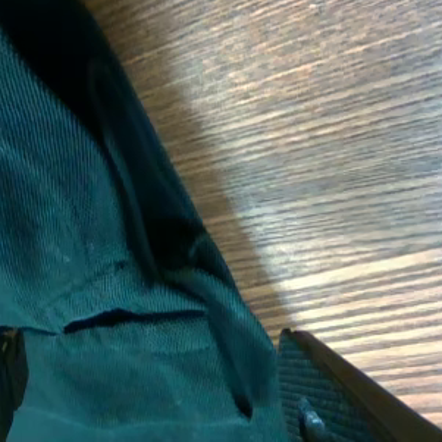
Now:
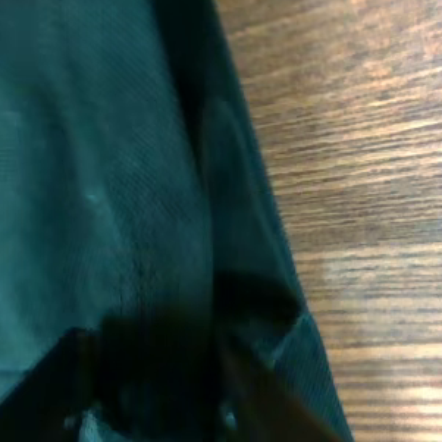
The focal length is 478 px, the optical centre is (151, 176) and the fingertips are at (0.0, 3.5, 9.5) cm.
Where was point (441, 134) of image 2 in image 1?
[289, 120]
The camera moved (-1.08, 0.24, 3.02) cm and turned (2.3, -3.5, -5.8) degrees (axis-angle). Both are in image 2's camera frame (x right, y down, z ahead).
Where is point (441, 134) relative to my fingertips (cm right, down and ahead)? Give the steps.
Same point in image 1: (289, 120)
Lens distortion: small
With the camera's turn undone = (289, 120) rotated by (-2.3, 3.5, 5.8) degrees = (325, 154)
Disparity in x = 325 − 441 = -116 px
Pixels from centre = 325 − 151 = 174 px
Depth = (focal length × move right − pixels from centre × move ahead) / disparity = (478 × (-1.08) − 174 × 3.02) / (-116) = (-516.24 − 525.48) / (-116) = -1041.72 / (-116) = 9.0 cm
Right of the camera = (x − centre x) × depth / focal length = (441 − 151) × 9.0 / 478 = 5.5 cm
Down from the camera = (y − centre y) × depth / focal length = (134 − 176) × 9.0 / 478 = -0.8 cm
Offset = (right, down, depth) − fingertips = (5.5, -0.8, 9.0) − (0.0, 3.5, 9.5) = (5.5, -4.3, -0.5) cm
Would the fingertips close on that exact spot? no
